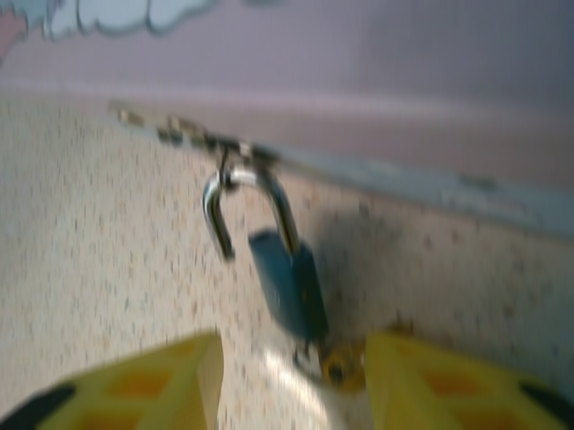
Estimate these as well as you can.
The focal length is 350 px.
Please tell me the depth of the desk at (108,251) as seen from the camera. 181 mm.
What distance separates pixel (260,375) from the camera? 116 mm.
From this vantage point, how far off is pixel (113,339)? 166 mm.
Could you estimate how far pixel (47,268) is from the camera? 217 mm.
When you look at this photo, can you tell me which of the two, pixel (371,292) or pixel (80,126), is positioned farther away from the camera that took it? Pixel (80,126).
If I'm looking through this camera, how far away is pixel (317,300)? 93 mm.
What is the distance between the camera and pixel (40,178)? 246 mm.
